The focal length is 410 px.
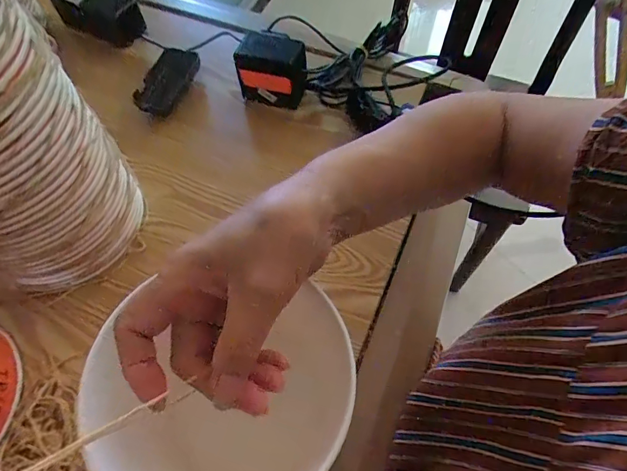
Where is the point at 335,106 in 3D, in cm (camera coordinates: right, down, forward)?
(2.8, -16.3, 52.0)

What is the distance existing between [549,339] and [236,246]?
0.210m

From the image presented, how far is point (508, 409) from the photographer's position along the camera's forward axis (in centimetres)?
28.4

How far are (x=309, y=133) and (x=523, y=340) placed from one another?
1.108ft

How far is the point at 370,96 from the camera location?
48.3cm

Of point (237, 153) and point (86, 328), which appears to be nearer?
point (86, 328)

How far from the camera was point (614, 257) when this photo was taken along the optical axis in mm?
248

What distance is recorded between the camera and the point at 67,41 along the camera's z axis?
0.620m

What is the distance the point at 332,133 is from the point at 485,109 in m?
0.214

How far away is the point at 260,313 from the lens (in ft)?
0.695

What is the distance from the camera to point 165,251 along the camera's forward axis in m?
0.435

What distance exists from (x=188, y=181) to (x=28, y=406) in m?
0.264

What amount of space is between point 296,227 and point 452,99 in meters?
0.189

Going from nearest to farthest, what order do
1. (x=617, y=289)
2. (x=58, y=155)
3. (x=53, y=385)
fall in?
1. (x=617, y=289)
2. (x=58, y=155)
3. (x=53, y=385)

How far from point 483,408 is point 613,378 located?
99 millimetres

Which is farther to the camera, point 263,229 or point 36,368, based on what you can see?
point 36,368

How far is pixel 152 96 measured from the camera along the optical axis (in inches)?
20.89

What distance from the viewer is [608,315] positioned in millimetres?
239

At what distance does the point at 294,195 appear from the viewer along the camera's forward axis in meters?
0.225

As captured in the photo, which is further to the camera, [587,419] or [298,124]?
[298,124]

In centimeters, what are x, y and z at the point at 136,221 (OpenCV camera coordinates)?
(-19.2, -1.5, 44.7)

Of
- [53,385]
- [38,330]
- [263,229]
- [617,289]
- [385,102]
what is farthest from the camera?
[385,102]

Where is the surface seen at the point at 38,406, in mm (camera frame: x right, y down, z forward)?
(-232, 144, 347)
